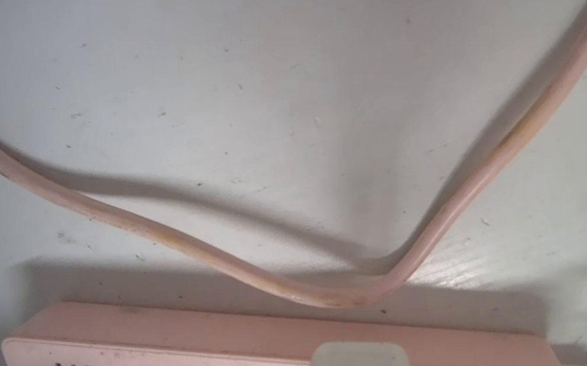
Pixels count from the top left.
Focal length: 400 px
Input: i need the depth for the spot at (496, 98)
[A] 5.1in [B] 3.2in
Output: A
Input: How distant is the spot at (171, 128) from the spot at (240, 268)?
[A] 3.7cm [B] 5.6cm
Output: B
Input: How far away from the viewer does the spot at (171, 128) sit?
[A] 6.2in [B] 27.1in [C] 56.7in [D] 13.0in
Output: A
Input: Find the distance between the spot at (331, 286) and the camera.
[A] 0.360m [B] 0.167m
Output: B
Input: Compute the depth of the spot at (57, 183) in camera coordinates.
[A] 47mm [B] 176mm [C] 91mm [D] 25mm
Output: B
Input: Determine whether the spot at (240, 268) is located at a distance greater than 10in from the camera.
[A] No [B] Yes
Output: A
